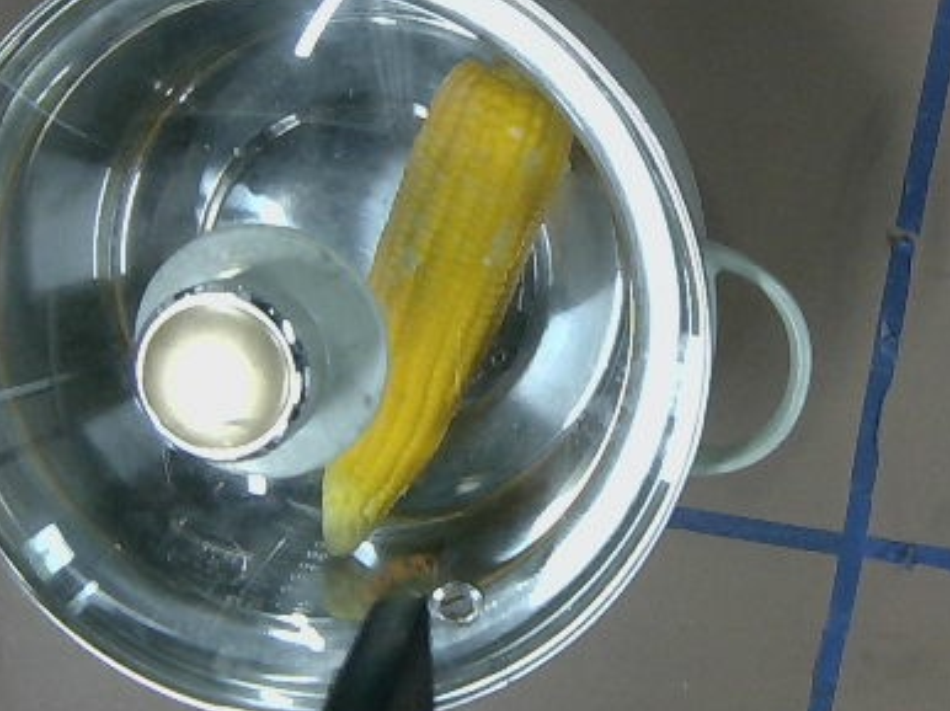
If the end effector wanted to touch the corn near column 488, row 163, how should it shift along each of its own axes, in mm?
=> It's 54 millimetres to the left, 59 millimetres up and 217 millimetres forward.
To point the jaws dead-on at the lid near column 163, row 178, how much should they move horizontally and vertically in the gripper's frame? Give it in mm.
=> Aligning the claw with the lid near column 163, row 178 in the gripper's frame takes 180 millimetres to the left and 52 millimetres up.
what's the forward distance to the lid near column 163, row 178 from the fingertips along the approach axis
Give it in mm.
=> The lid near column 163, row 178: 267 millimetres.
